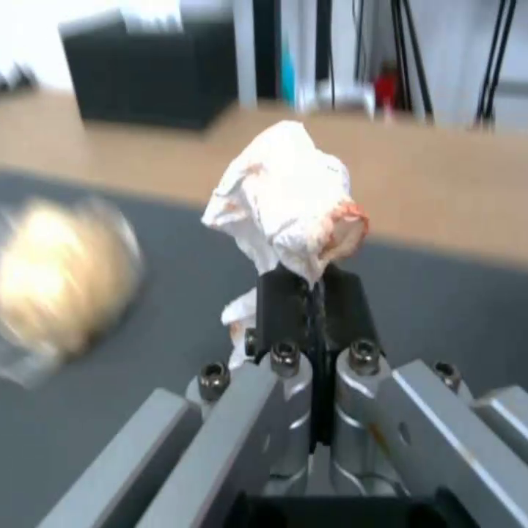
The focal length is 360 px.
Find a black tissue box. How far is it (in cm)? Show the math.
Pixel: (149, 78)
Opposite edges: (69, 66), (236, 76)
Span in pixels = sqrt((236 - 69)^2 + (76 - 66)^2) = 167 px
Physical span: about 22.7 cm
Depth = focal length * physical span / span in pixels = 360 * 22.7 / 167 = 48.9 cm
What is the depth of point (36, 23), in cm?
62.0
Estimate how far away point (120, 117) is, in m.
0.494
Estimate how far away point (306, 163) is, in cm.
13.0
